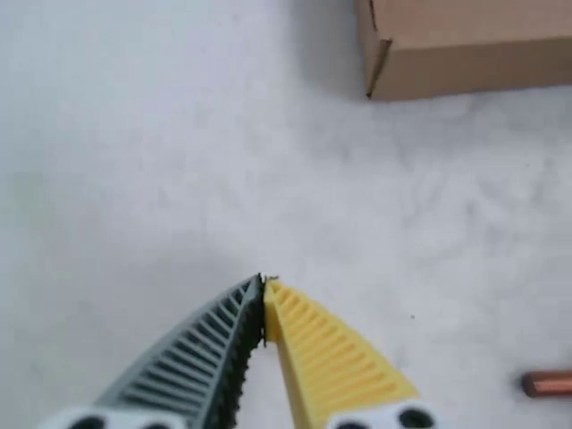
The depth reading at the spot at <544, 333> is 151 millimeters.
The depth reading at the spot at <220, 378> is 88 millimeters.
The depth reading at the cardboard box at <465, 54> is 135 millimeters.
